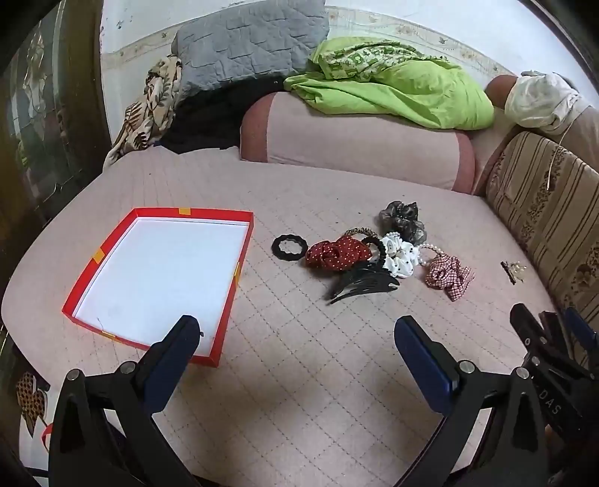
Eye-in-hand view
[request] How far does the camera sit from the surface at column 248, row 110?
A) 11 in B) 25 in
[reply] B
[request] Tell me if the surface at column 179, row 347 is beyond 2 in from the camera.
A) Yes B) No
[reply] A
[request] How far does the camera sit from the surface at column 186, row 427?
A) 7 in B) 3 in
[reply] A
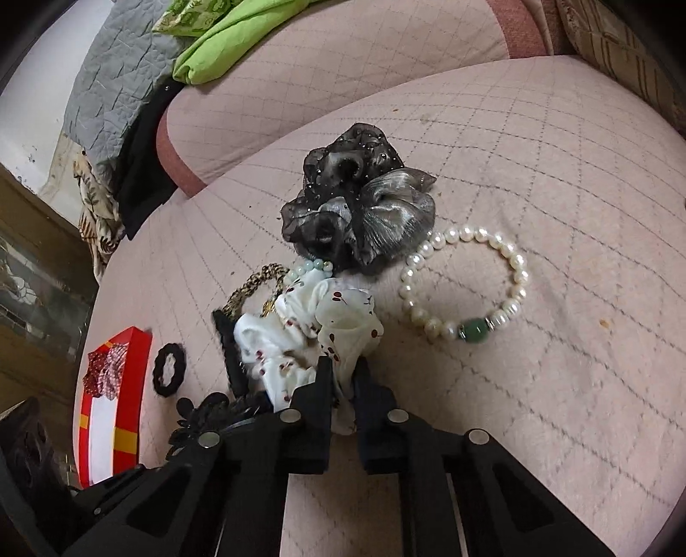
[request] How far does the camera sit from the surface at column 496, row 225?
A) 5 in B) 2 in C) 3 in D) 8 in
[reply] A
[request] Tell me if the surface at column 457, row 183 is beyond 3 in from the camera.
A) No B) Yes
[reply] B
[request] How far does the camera sit from the surface at column 488, row 196?
A) 5 in B) 3 in
[reply] A
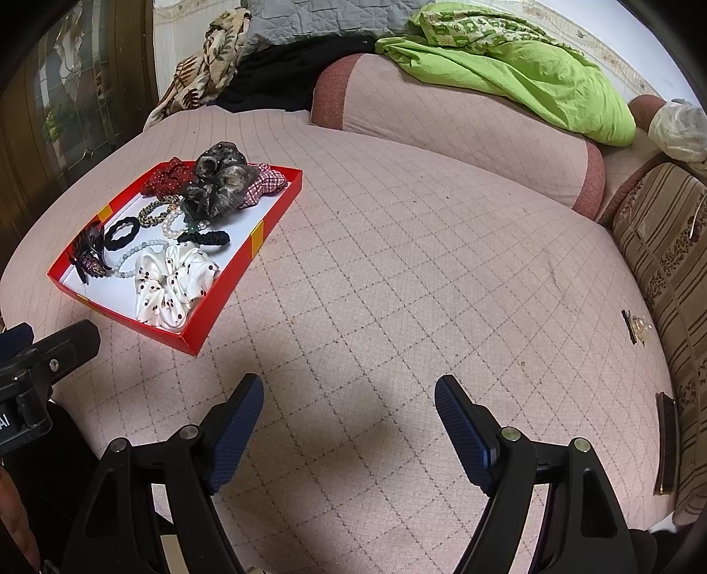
[request] How far does the camera sit from the surface at column 315, row 531?
A) 3 in B) 5 in C) 8 in
[reply] B
[request] Tell me if the surface at column 237, row 523 is beyond 3 in from the camera.
A) Yes B) No
[reply] A
[request] How far does the camera sit from the surface at column 444, row 91?
A) 8 in B) 17 in
[reply] B
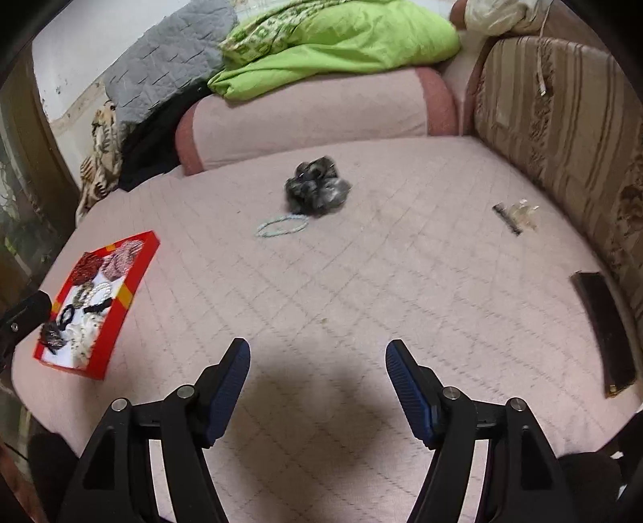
[request] How far does the camera sit from the surface at column 267, row 231?
A) 13 in B) 19 in C) 38 in D) 27 in
[reply] A
[request] Tell me if the surface at column 378, row 258 is beyond 20 in from the camera.
A) No B) Yes
[reply] A
[request] How far does the camera sit from the surface at column 410, row 416?
A) 2 in B) 1 in C) 3 in
[reply] C
